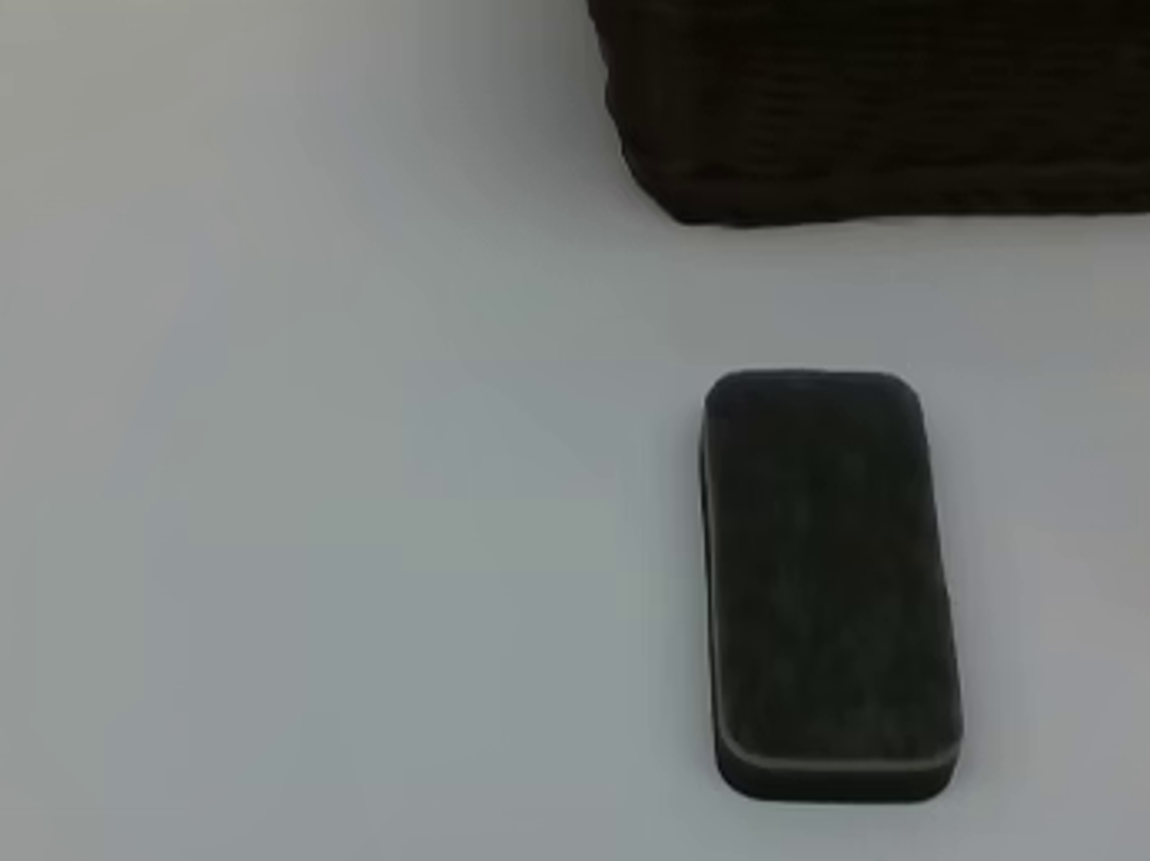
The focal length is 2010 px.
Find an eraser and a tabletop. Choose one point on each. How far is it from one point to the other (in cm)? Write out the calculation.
Eraser: at (832, 580), depth ≈ 43.9 cm
Tabletop: at (174, 526), depth ≈ 47.2 cm
Gap in the image plane ≈ 14.8 cm
Depth gap = 47.2 - 43.9 = 3.3 cm
Distance = √(gap in the image plane² + depth gap²) = √(14.8² + 3.3²) = 15.2 cm
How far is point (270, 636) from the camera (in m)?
0.453
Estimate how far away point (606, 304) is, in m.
0.509
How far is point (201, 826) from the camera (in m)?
0.426
